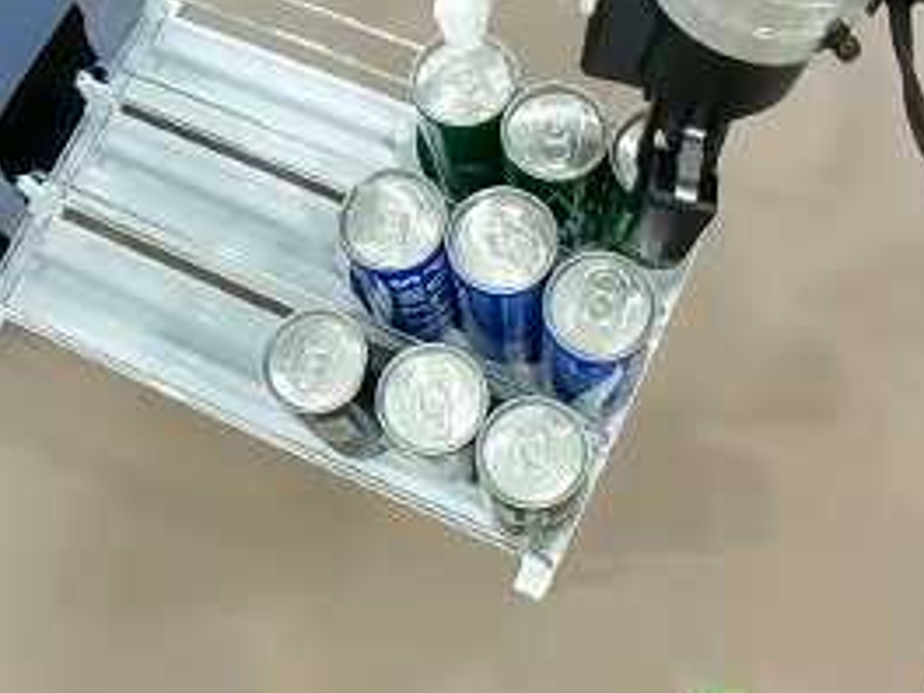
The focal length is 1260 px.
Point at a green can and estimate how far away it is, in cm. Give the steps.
Pixel: (554, 124)
Edge pixels: (505, 166), (603, 166)
Apparent size = 603 - 505 = 98 px
Physical size ~ 4.6 cm
Depth = focal length * physical size / apparent size = 1260 * 4.6 / 98 = 59.1 cm
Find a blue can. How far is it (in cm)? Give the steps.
Pixel: (498, 229)
Edge pixels: (456, 278), (547, 278)
Apparent size = 547 - 456 = 91 px
Physical size ~ 4.1 cm
Depth = focal length * physical size / apparent size = 1260 * 4.1 / 91 = 56.8 cm
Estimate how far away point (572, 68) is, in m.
0.74
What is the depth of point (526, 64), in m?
0.75
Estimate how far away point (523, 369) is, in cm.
67.3
